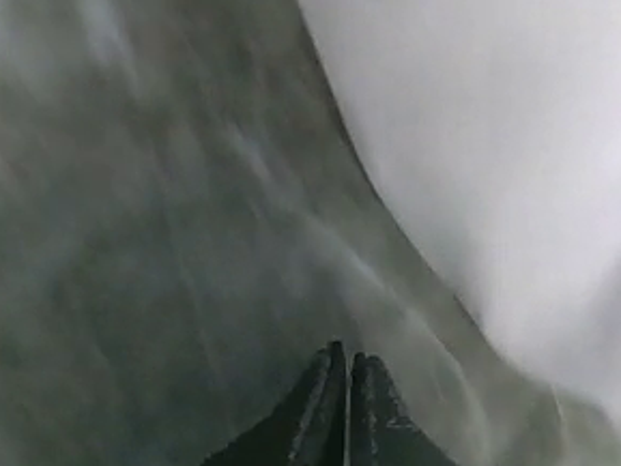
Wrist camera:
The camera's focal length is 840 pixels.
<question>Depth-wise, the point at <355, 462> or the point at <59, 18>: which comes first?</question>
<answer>The point at <355, 462></answer>
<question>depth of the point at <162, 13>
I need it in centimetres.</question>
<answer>~13.7 cm</answer>
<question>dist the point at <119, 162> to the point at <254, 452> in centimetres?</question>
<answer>~6.1 cm</answer>
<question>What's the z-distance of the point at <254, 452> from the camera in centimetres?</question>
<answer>~9.6 cm</answer>
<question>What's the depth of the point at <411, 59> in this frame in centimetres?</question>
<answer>~14.2 cm</answer>
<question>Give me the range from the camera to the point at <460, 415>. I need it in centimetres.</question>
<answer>~16.3 cm</answer>
